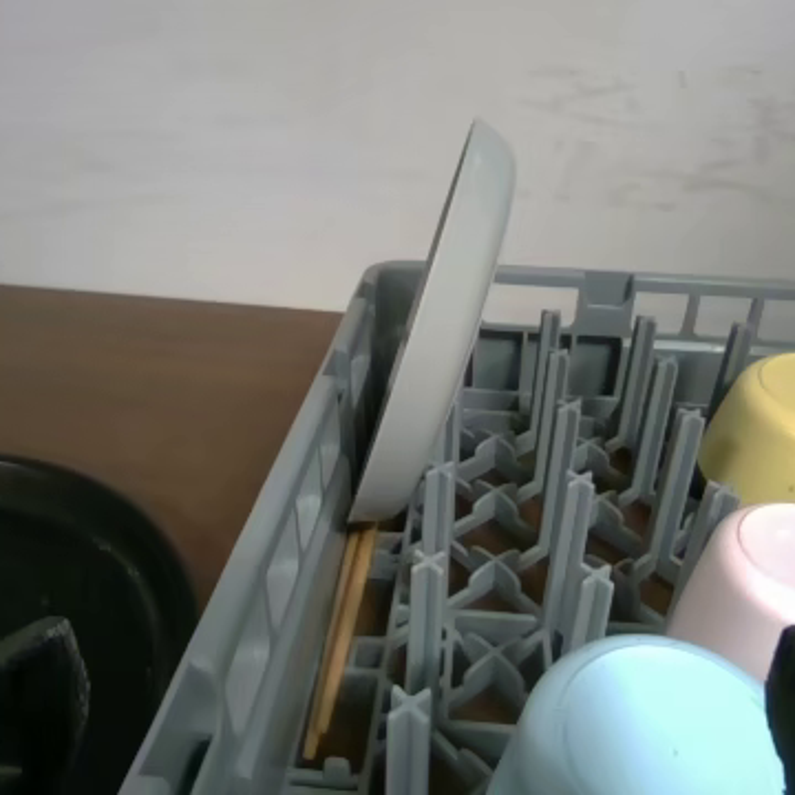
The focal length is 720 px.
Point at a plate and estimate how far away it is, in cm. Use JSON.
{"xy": [440, 312], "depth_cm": 25.3}
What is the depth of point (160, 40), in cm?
57.3
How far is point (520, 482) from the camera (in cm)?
41.1
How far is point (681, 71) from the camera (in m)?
0.55
